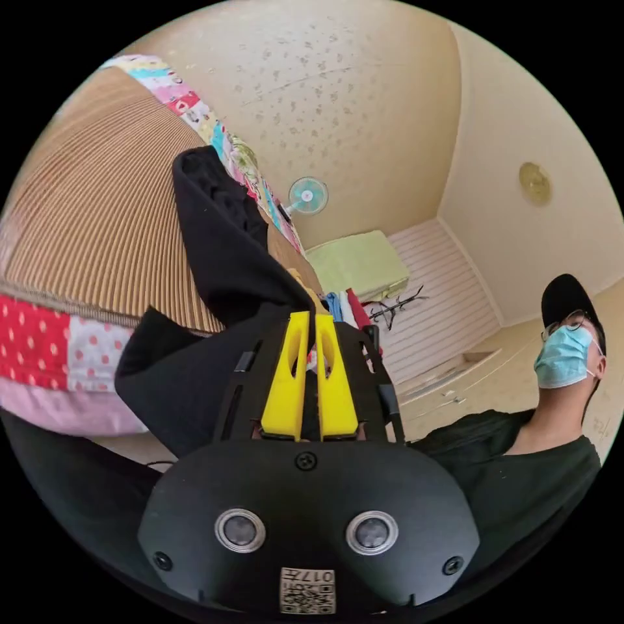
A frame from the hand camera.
* **closer to camera (pixel column 326, row 215 vs pixel column 361, row 177):** pixel column 361, row 177
* **pixel column 454, row 292 distance from lens:** 8.8 ft
* **camera range to pixel column 379, row 181:** 6.0 ft
* **pixel column 463, row 296 camera range:** 8.6 ft
* **depth reading for pixel column 399, row 192:** 6.8 ft
* **estimated depth of pixel column 407, row 199:** 7.4 ft
